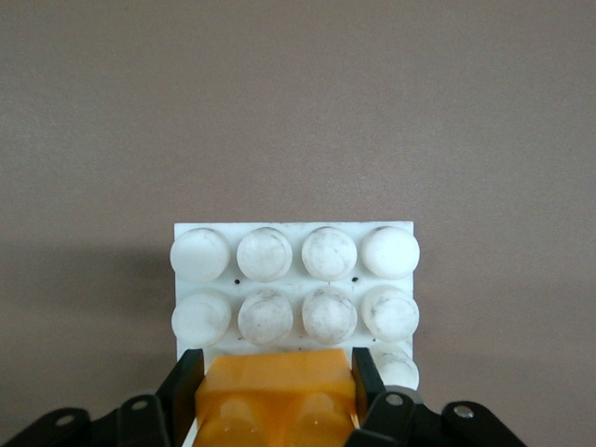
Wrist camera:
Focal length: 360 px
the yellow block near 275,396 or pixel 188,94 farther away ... pixel 188,94
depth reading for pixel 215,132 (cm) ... 19.3
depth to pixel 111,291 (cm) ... 19.3
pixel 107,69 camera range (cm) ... 18.8
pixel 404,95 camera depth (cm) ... 19.8
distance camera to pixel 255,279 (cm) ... 17.7
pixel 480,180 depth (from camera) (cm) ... 20.2
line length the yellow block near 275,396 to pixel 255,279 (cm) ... 5.6
